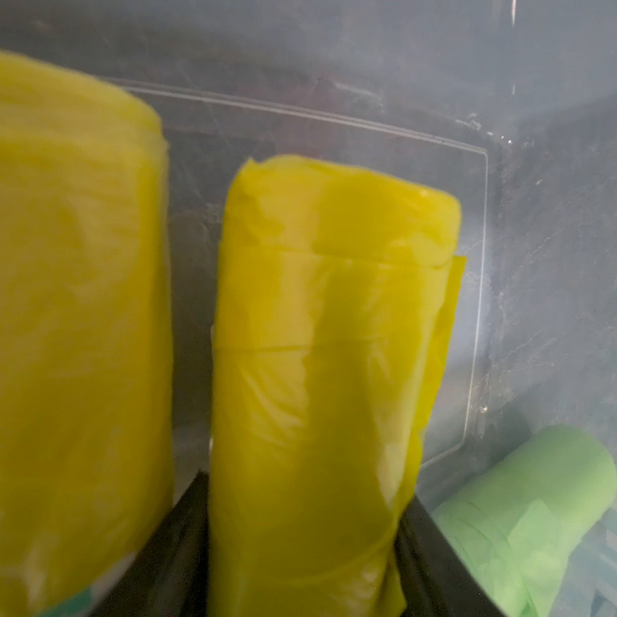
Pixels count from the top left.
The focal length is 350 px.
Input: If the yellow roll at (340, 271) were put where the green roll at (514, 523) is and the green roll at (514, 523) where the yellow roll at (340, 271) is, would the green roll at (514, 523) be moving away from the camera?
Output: no
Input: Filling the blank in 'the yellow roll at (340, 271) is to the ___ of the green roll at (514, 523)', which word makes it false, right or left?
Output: right
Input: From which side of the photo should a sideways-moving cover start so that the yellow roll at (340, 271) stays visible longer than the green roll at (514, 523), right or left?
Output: right
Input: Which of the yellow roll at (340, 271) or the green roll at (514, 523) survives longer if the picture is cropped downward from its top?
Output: the green roll
